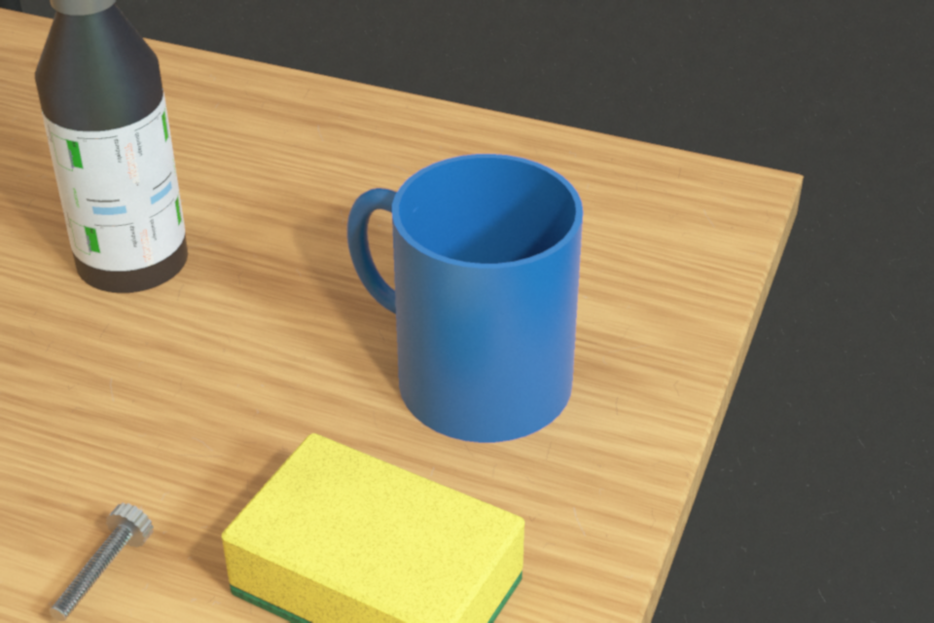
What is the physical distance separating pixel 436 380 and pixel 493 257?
0.078m

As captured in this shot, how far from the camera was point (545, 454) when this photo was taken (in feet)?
2.233

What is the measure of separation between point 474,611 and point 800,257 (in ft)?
4.657

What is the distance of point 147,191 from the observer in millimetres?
734

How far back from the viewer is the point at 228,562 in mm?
605

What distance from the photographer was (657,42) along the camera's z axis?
232.8cm

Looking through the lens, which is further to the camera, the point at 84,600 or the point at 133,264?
the point at 133,264

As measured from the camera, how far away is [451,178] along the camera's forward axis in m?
0.683

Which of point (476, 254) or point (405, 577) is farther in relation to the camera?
point (476, 254)

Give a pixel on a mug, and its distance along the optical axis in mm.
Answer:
[474,315], 637 mm

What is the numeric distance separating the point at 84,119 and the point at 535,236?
216 mm

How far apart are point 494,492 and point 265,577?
116 mm

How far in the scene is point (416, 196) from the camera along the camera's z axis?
0.674 metres

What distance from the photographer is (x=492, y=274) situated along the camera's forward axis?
622 millimetres

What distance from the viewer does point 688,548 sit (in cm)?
155.6

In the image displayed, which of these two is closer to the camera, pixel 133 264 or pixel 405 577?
pixel 405 577

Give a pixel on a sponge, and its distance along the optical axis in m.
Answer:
(370,544), 0.591 m

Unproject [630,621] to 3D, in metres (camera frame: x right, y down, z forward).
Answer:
(0.066, 0.126, 0.610)

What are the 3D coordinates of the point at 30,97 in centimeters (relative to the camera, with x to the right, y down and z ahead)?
(-26.3, -12.9, 90.6)
